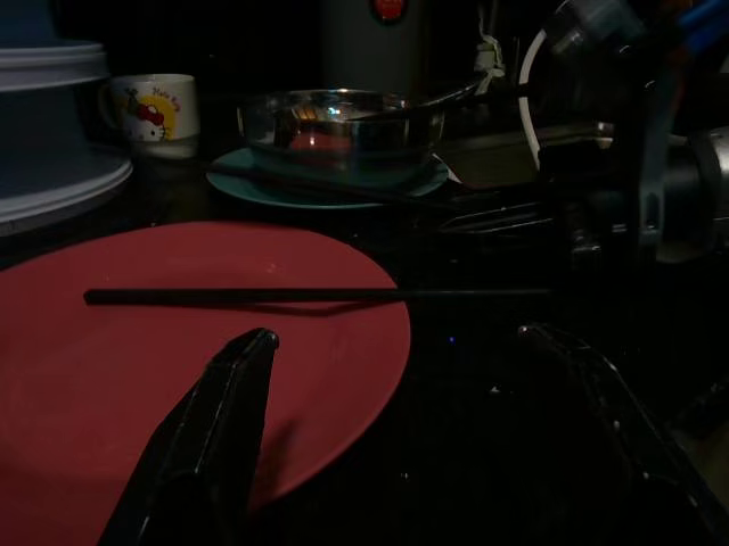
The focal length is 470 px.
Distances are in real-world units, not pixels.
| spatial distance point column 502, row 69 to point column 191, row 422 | 737 mm. |
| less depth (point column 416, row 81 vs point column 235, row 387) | Point column 235, row 387. |
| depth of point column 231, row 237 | 297 mm. |
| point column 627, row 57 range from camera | 169 mm. |
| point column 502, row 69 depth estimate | 697 mm. |
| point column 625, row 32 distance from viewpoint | 168 mm. |
